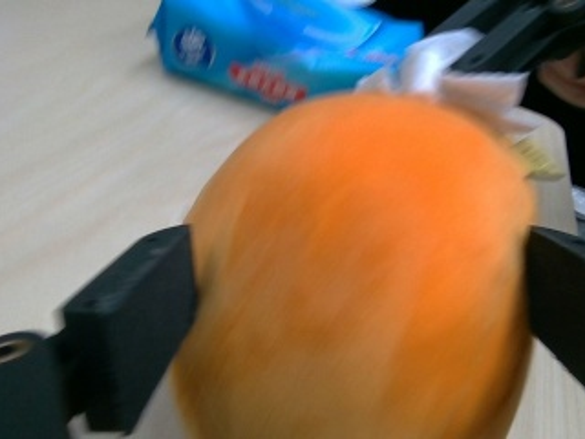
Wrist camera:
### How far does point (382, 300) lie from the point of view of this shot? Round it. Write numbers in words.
eight centimetres

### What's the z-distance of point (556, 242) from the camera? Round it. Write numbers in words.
eight centimetres

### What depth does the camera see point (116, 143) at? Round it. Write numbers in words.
twenty-six centimetres

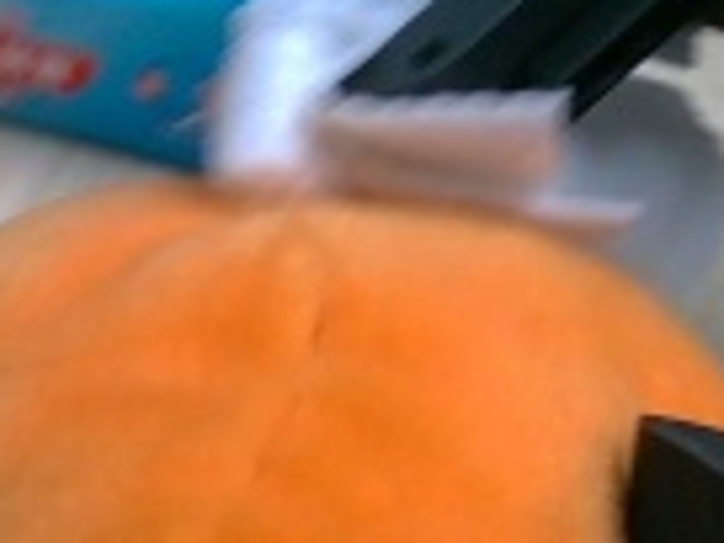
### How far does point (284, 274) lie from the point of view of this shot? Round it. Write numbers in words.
ten centimetres

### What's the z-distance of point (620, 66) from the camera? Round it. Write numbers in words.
fourteen centimetres

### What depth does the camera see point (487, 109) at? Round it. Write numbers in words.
thirteen centimetres

